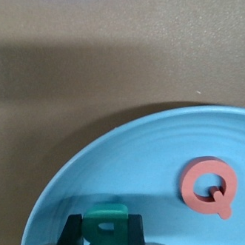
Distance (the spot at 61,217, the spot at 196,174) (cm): 8.1
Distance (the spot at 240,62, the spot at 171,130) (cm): 5.2
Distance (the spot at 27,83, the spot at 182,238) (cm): 12.9
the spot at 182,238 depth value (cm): 17.5
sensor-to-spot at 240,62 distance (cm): 15.3
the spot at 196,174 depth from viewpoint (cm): 15.8
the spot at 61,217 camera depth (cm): 16.5
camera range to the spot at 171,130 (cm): 15.1
